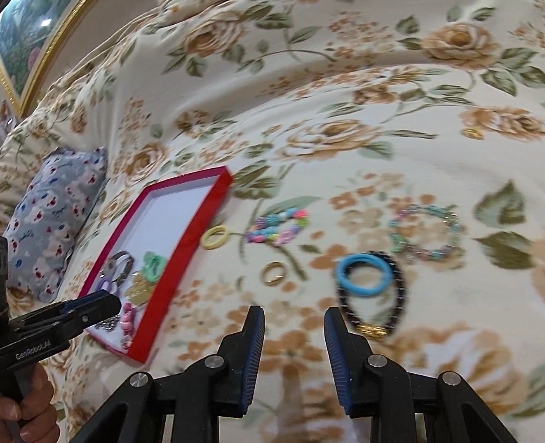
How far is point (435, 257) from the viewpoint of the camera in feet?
0.531

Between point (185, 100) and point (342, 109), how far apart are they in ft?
1.334

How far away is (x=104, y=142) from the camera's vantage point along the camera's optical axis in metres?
0.728

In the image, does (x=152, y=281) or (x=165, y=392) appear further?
(x=152, y=281)

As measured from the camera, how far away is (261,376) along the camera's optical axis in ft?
0.481

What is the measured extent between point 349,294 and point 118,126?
2.686ft

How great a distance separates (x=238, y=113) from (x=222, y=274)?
18.45 inches

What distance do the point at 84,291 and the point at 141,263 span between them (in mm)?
131

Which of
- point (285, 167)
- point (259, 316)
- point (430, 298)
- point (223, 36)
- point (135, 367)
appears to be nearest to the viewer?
point (259, 316)

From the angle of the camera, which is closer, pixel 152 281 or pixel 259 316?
pixel 259 316

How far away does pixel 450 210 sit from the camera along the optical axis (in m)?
0.184

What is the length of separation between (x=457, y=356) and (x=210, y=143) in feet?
1.938

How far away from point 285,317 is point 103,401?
22.9 cm

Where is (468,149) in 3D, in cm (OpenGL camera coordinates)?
(22.2, 9.1, -22.0)

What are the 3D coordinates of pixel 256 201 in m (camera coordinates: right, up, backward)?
(-0.020, 0.025, -0.324)

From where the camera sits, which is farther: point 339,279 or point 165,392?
point 339,279

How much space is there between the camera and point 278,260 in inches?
9.13

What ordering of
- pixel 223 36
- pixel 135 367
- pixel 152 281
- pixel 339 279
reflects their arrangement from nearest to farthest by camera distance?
pixel 339 279, pixel 135 367, pixel 152 281, pixel 223 36

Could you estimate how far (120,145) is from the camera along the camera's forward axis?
68.3 centimetres

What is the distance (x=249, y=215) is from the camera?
31.0 centimetres

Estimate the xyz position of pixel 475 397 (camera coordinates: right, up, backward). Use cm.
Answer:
(6.1, -5.2, -4.3)

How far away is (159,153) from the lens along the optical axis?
2.125 ft

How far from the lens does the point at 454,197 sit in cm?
19.0
